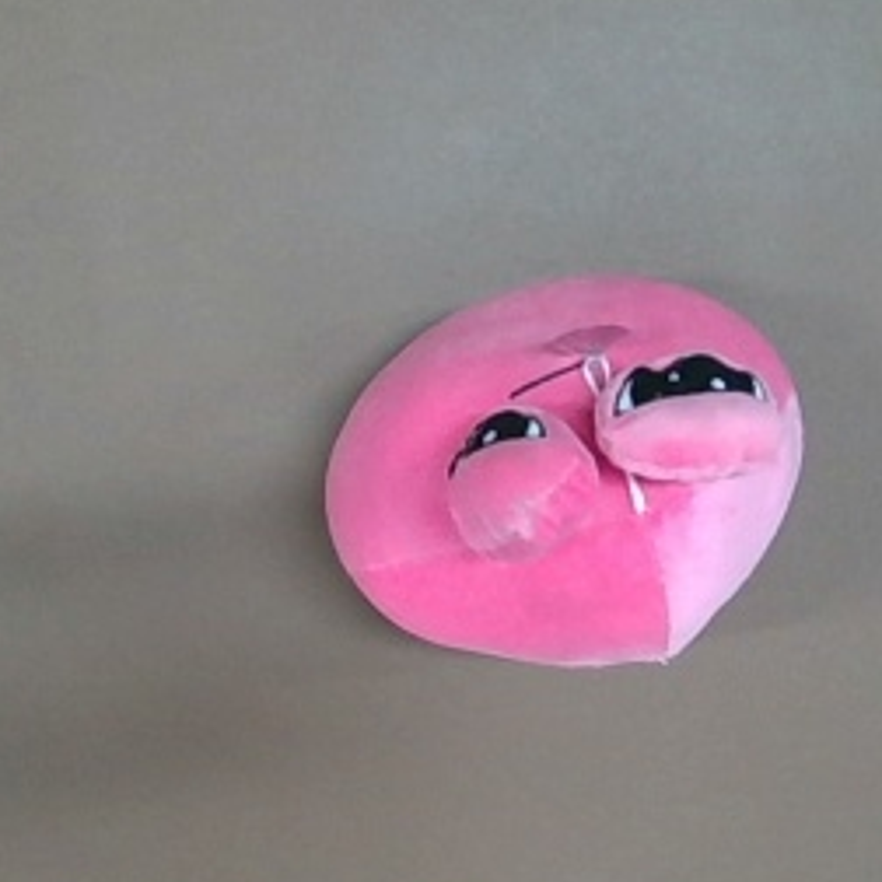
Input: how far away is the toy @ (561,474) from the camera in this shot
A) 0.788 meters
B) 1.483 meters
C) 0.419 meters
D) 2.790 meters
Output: C) 0.419 meters
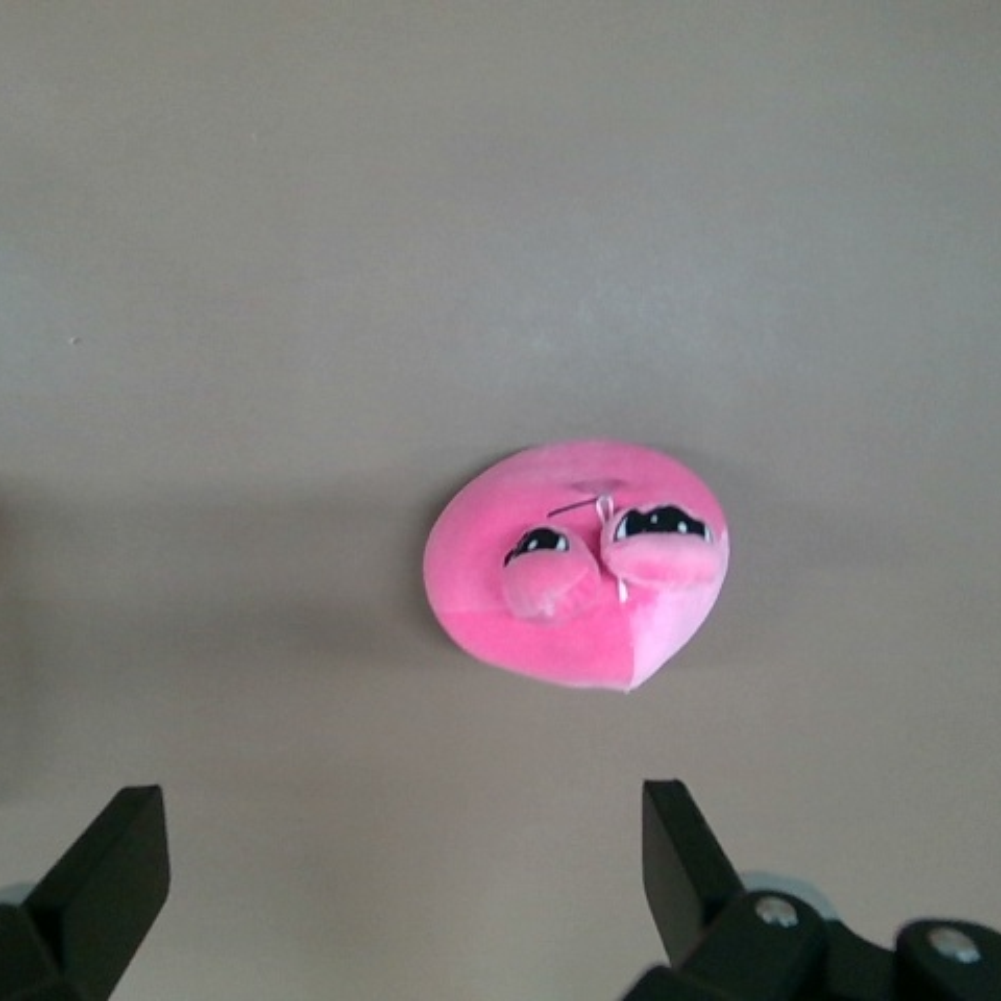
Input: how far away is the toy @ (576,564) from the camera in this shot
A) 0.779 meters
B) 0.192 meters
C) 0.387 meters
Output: C) 0.387 meters
